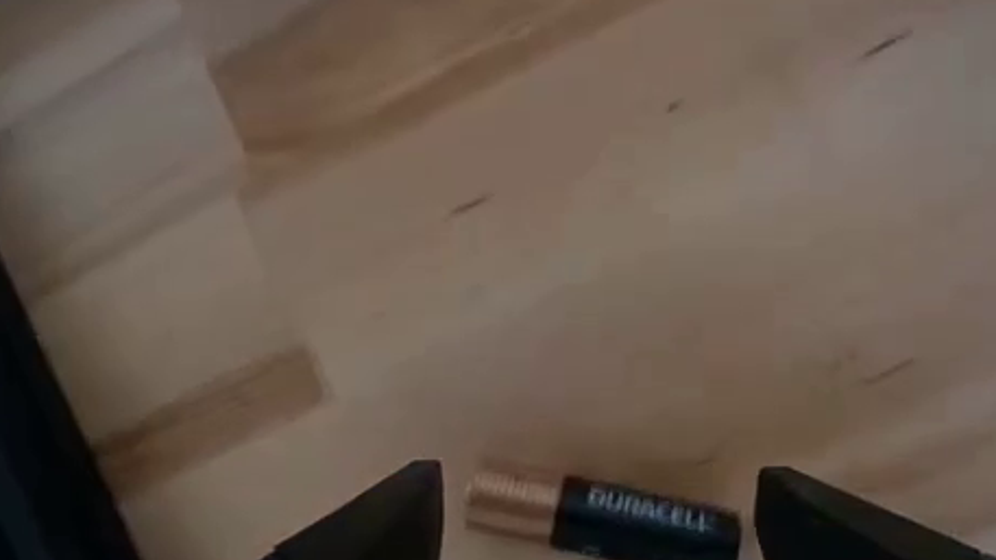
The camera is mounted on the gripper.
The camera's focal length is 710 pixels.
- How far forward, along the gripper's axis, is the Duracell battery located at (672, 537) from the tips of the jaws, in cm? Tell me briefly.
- About 1.2 centimetres.
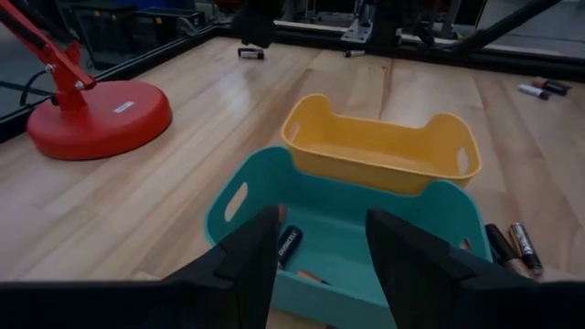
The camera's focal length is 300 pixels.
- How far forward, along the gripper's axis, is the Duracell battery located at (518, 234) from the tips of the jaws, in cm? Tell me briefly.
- About 10.3 centimetres.
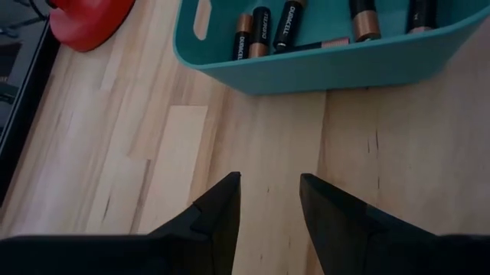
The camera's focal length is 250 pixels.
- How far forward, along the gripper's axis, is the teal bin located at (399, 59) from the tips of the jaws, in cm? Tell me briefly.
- About 1.9 centimetres.
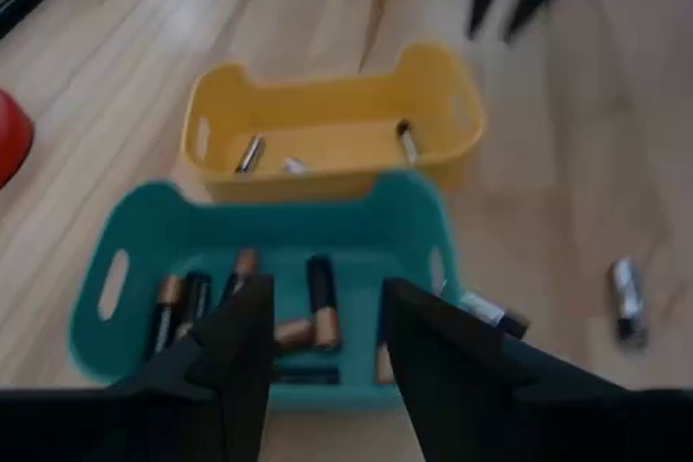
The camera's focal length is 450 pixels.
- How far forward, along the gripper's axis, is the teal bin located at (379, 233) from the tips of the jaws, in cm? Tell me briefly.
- About 12.5 centimetres.
